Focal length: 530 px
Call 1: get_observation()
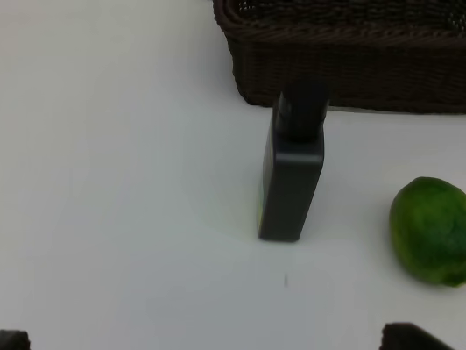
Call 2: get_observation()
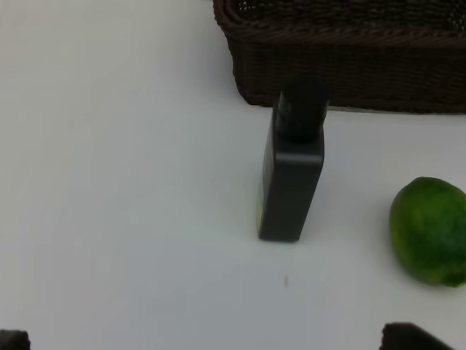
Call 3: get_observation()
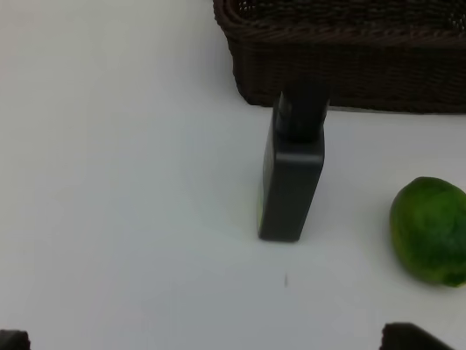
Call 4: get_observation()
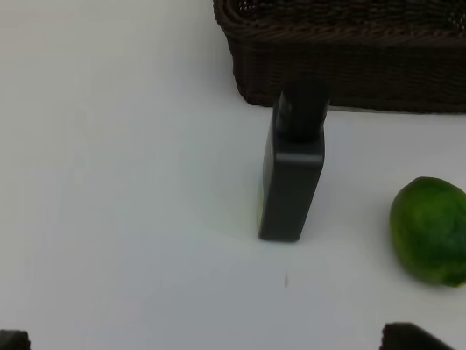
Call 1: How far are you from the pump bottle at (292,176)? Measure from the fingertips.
25.0cm.
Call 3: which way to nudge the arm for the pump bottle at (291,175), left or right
Right.
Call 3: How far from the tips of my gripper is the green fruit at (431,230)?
30.8cm.
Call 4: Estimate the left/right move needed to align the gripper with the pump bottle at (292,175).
Right by 6.7cm.
